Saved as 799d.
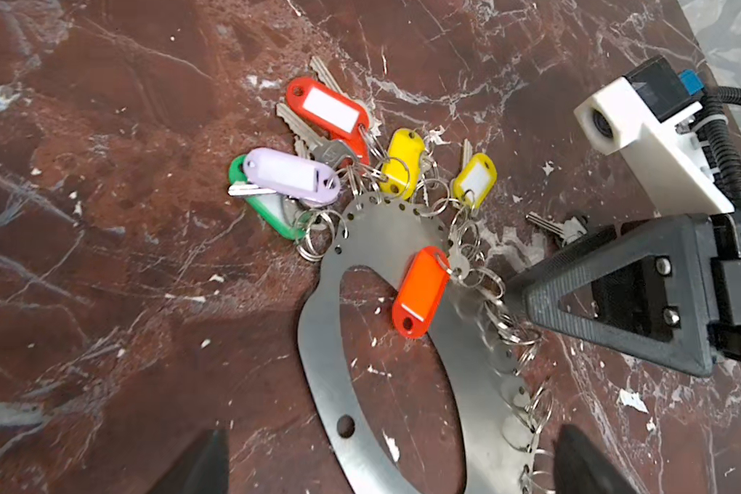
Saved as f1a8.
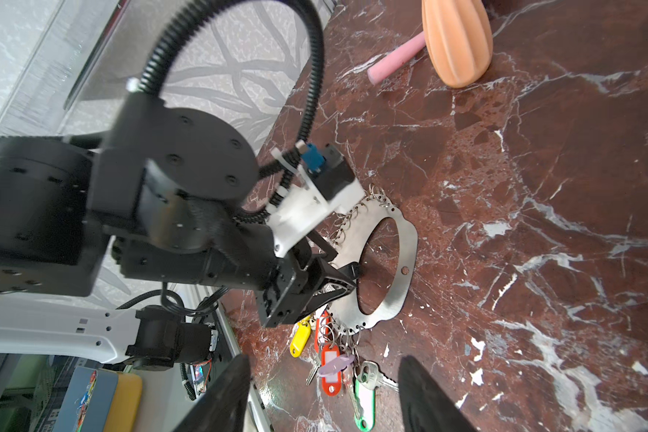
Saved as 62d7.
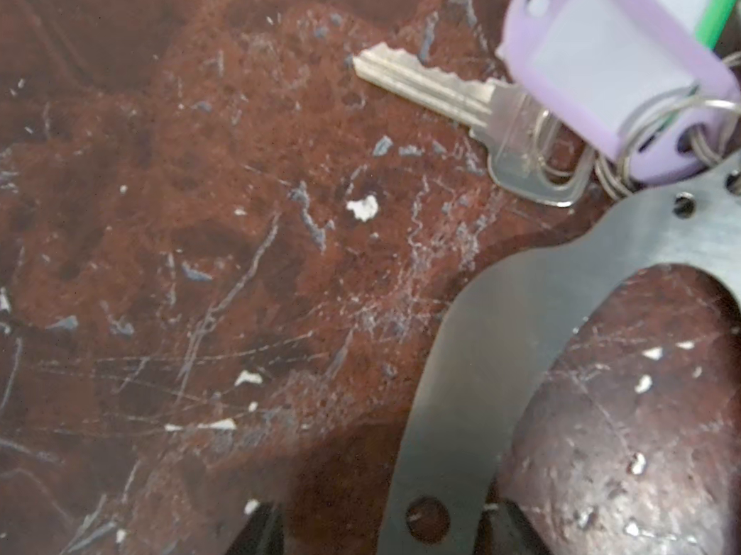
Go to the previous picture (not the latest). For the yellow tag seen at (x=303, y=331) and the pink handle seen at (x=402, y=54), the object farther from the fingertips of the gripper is the pink handle.
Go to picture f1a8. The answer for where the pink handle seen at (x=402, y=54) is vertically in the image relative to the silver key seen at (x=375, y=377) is up.
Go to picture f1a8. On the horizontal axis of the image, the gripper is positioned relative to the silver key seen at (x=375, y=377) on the left.
